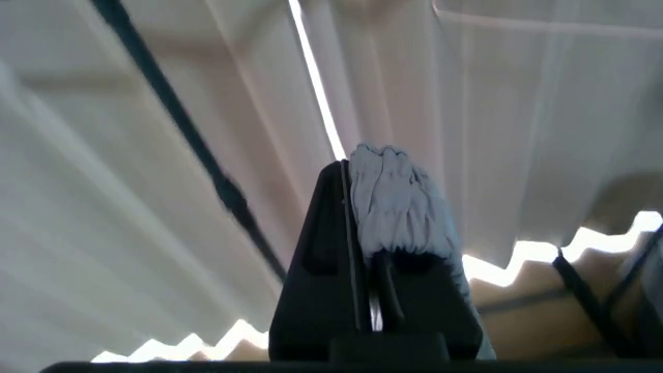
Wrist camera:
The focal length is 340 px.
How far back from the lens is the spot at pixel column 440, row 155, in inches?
Measured from the camera, the spot at pixel column 440, row 155 is 29.3 in away.

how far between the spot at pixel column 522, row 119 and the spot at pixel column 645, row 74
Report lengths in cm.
Measured point to point, the spot at pixel column 522, row 119 and the spot at pixel column 645, row 74 are 24.3 cm apart.

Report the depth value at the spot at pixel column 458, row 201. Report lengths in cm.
The spot at pixel column 458, row 201 sits 89.5 cm from the camera.

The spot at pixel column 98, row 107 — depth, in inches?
The spot at pixel column 98, row 107 is at a depth of 21.9 in.

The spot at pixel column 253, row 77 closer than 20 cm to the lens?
no

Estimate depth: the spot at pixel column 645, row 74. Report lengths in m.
Relative to the camera, the spot at pixel column 645, row 74 sits at a depth of 0.672 m.

